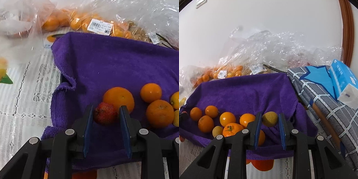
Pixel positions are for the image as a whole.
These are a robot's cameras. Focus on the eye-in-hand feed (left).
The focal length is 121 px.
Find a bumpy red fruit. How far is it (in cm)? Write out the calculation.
Location: (105, 114)
Opposite edges: (95, 109), (116, 118)
Size in pixels = sqrt((116 - 95)**2 + (118 - 109)**2) = 23 px
Real size ~ 2.3 cm
Depth = focal length * real size / size in pixels = 121 * 2.3 / 23 = 12.1 cm
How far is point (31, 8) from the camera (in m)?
0.128
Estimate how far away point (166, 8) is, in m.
0.338
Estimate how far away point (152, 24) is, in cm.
33.2
